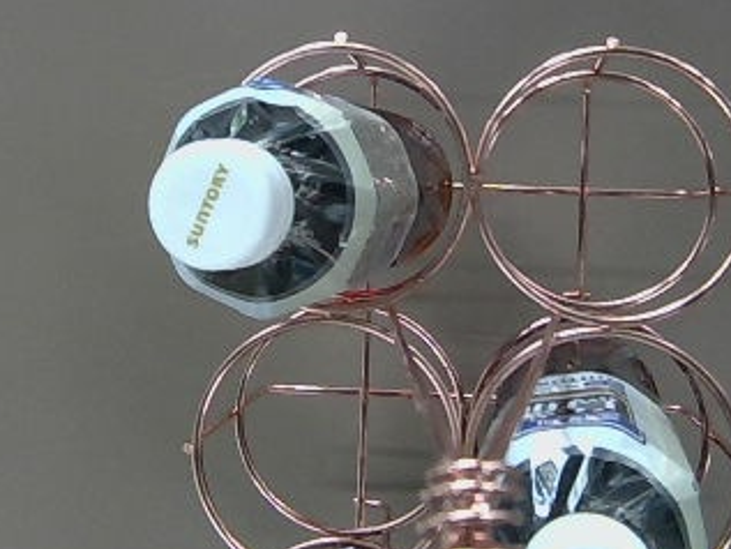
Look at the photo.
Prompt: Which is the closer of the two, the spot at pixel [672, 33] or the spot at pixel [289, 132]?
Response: The spot at pixel [289, 132]

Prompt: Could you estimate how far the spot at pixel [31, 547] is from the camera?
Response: ~19.7 in

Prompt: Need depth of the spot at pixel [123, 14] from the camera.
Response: ~18.9 in

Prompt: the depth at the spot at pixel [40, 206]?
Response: ~19.2 in

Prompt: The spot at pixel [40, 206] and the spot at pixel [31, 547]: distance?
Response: ~6.1 in

